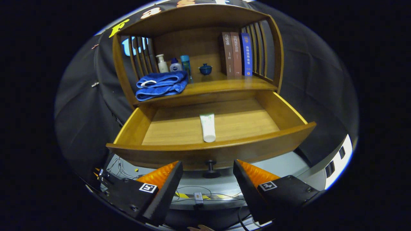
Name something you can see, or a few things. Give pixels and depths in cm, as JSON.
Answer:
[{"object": "grey floor", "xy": [205, 189], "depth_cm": 42.1}, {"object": "countertop", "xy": [221, 85], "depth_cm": 35.3}, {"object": "small blue lidded cup", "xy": [205, 68], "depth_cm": 45.4}, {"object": "white tube", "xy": [207, 127], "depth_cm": 34.5}, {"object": "folded blue towel", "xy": [161, 84], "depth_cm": 30.5}]

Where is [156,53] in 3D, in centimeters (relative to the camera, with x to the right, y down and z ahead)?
(-31.4, -46.9, 45.3)

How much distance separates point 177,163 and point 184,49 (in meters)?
0.64

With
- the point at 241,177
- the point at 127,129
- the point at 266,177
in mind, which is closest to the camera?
the point at 266,177

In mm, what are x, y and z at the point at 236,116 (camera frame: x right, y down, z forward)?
(107, -17, 386)

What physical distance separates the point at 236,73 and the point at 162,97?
35.2 cm

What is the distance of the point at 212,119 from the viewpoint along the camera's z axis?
0.38 metres

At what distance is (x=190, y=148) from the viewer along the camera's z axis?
151 millimetres

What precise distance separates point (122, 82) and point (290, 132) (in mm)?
485

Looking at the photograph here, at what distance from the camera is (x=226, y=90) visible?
1.018 ft

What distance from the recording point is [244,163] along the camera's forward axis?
123 millimetres

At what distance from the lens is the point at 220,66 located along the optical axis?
55.4 cm

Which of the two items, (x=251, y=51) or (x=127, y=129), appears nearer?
(x=127, y=129)

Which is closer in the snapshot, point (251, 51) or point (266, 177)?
point (266, 177)

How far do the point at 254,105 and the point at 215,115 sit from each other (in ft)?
0.61

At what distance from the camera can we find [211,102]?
47.6 centimetres

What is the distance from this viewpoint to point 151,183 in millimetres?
74

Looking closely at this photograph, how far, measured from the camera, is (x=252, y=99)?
0.47m
